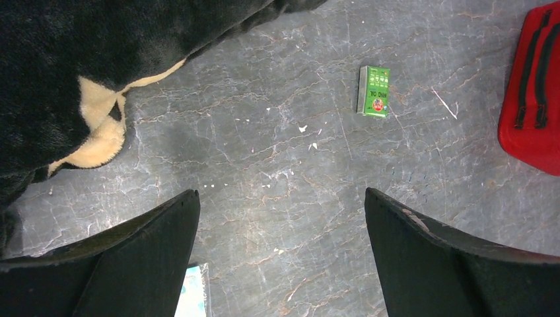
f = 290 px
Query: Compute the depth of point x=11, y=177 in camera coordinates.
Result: About 0.165 m.
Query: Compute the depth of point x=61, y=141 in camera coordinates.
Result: About 0.166 m.
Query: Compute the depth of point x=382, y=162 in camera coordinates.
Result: About 0.375 m.
